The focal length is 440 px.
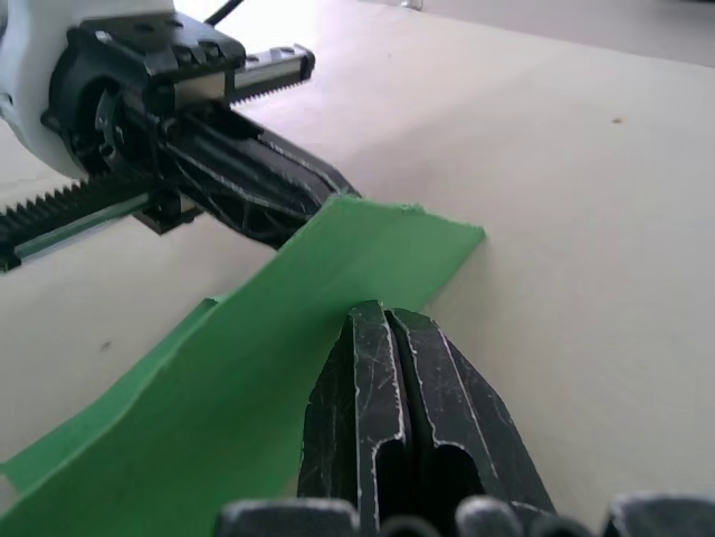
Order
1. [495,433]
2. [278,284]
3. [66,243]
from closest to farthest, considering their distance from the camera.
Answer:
1. [495,433]
2. [278,284]
3. [66,243]

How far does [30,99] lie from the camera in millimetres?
119

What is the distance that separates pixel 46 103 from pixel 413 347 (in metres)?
0.125

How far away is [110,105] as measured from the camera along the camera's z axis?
0.387 ft

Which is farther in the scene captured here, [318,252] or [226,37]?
[226,37]

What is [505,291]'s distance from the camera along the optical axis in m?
0.129

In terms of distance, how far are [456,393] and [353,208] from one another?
4.4 cm

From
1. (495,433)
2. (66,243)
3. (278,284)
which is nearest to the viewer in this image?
(495,433)

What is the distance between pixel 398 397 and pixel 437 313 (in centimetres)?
6.7

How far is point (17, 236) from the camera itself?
0.336ft

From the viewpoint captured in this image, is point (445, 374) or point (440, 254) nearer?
point (445, 374)

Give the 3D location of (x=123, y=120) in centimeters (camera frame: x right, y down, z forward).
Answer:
(-6.5, -4.0, 12.0)

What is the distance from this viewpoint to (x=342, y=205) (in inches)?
3.54

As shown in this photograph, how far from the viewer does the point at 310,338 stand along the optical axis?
91mm

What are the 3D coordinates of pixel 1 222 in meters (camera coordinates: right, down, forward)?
(-0.086, -0.010, 0.104)

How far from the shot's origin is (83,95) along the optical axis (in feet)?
0.384

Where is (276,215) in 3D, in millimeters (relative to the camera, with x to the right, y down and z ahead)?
(-20, -12, 109)

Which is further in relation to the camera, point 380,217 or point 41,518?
point 380,217

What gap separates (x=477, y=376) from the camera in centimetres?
7.0

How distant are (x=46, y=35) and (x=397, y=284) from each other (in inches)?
4.46

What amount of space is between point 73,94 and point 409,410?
4.77 inches

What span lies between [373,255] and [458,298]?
42 mm

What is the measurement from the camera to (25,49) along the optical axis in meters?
0.115
